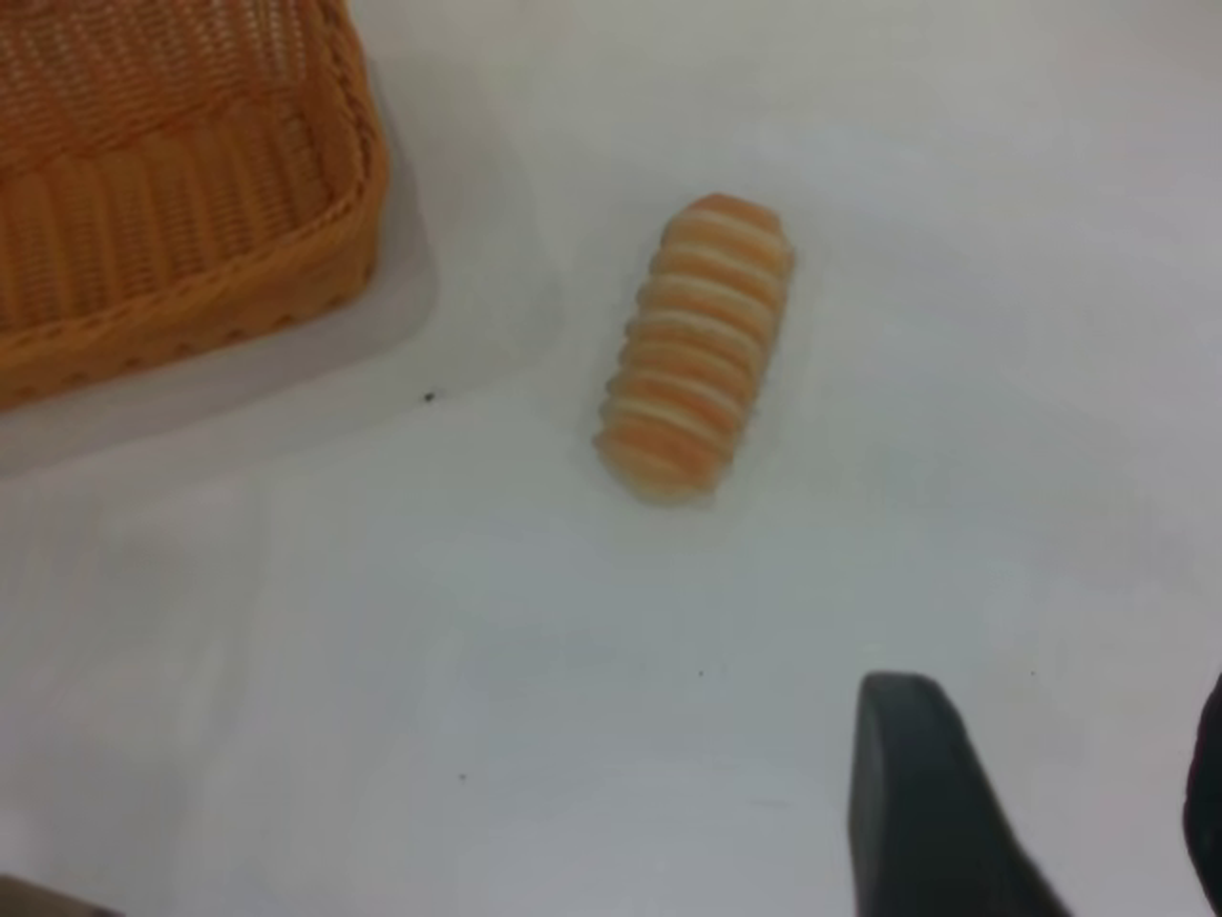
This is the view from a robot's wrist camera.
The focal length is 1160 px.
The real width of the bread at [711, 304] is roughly 6.2 centimeters.
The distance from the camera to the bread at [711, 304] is 50.5 centimeters.
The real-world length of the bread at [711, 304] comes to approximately 14.7 centimeters.
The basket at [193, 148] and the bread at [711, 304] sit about 27.9 centimeters from each other.
